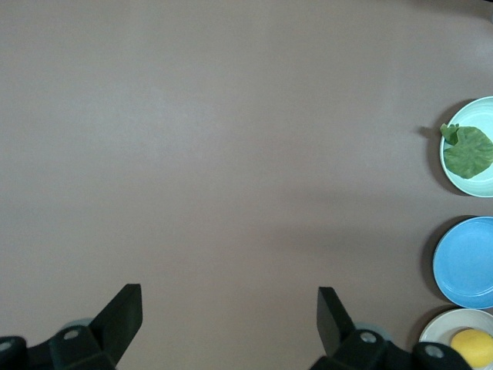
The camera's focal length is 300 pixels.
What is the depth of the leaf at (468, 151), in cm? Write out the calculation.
Actual size ≈ 10.6 cm
Edge pixels: (465, 126), (471, 177)
Size in pixels = √((471 − 465)² + (177 − 126)²) = 51 px
Distance = focal length × actual size ÷ size in pixels = 300 × 10.6 ÷ 51 = 62.4 cm
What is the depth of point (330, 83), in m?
0.594
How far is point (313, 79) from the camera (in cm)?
59.3
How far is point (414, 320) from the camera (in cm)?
64.7
